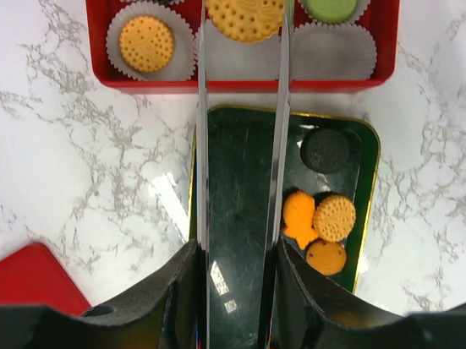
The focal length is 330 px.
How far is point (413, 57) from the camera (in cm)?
32.7
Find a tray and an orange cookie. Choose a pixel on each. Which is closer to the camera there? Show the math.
Tray: pixel (240, 130), depth ≈ 33.4 cm
Orange cookie: pixel (146, 38), depth ≈ 29.7 cm
Comparison: 29.7 < 33.4
Closer: orange cookie
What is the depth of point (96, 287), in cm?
36.8
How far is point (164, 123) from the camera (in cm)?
33.3
